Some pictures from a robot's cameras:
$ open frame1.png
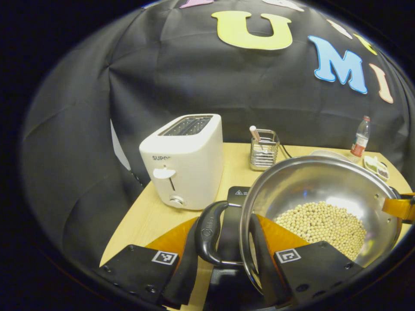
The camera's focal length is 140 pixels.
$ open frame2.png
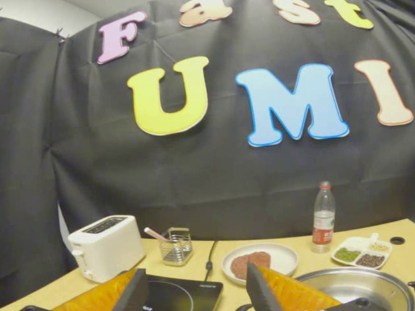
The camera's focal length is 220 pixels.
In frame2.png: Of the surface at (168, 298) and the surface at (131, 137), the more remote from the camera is the surface at (131, 137).
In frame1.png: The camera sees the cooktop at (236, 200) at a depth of 9.6 in.
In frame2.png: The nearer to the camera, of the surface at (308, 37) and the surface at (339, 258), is the surface at (339, 258).
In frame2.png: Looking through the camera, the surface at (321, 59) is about 25.8 in away.
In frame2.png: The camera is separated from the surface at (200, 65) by 29.9 in.
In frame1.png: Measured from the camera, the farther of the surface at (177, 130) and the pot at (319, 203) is the surface at (177, 130).
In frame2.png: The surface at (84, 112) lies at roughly 34.9 in from the camera.
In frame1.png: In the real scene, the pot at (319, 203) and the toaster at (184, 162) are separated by 10.3 in, point to point.
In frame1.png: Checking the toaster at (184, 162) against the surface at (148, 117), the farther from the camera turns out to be the surface at (148, 117).
